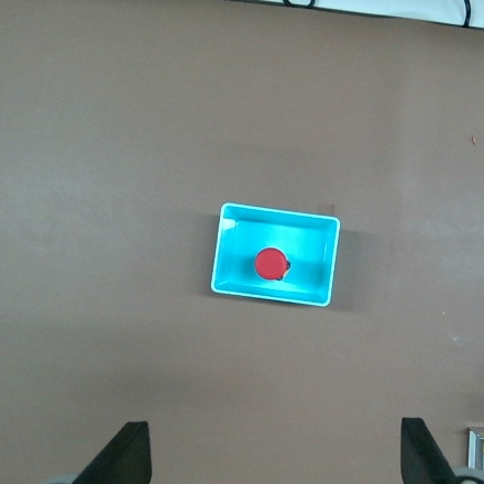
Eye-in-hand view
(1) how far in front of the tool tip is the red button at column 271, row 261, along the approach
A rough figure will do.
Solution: 14 in
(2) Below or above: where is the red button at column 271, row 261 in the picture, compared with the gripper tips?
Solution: above
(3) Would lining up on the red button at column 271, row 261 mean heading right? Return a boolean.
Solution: false
